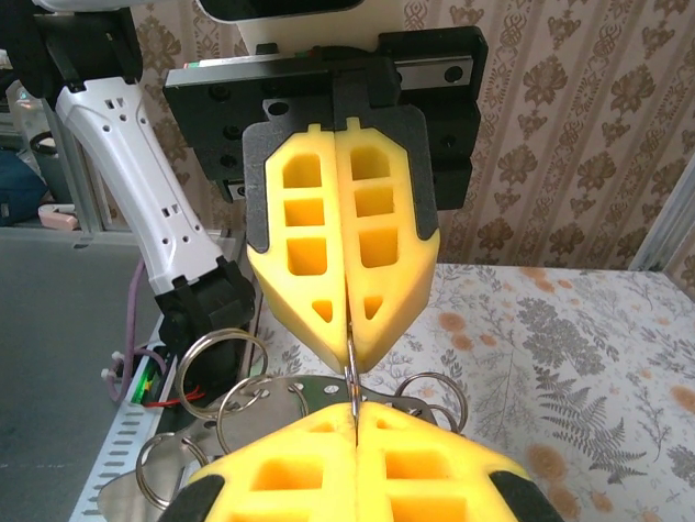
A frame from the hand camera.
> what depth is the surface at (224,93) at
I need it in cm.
Roughly 13.5 cm
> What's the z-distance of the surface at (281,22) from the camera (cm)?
Roughly 12.6 cm
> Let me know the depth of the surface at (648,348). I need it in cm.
Roughly 59.8 cm
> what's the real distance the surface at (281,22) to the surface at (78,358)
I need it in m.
Roughly 0.518 m
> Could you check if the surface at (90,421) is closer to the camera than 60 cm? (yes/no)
Yes
